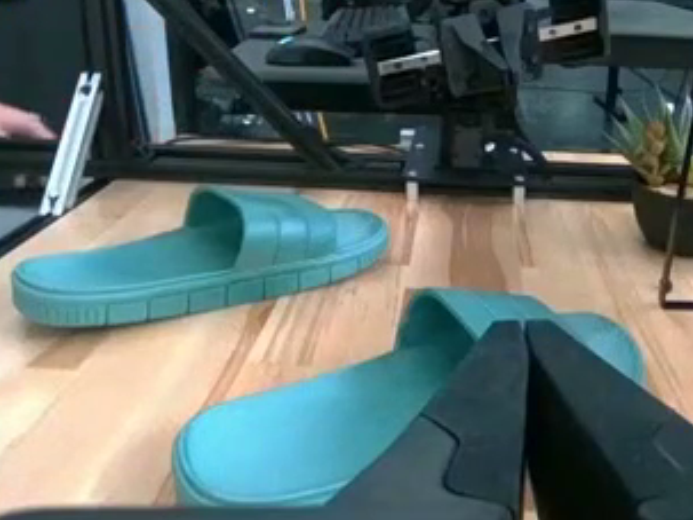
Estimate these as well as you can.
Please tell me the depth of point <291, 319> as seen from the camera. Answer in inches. 20.1
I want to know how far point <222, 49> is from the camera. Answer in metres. 0.735
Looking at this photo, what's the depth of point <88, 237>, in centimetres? 65.4
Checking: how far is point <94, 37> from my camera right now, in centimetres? 73.9
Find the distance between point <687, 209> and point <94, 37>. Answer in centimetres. 56.6
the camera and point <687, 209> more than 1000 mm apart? No
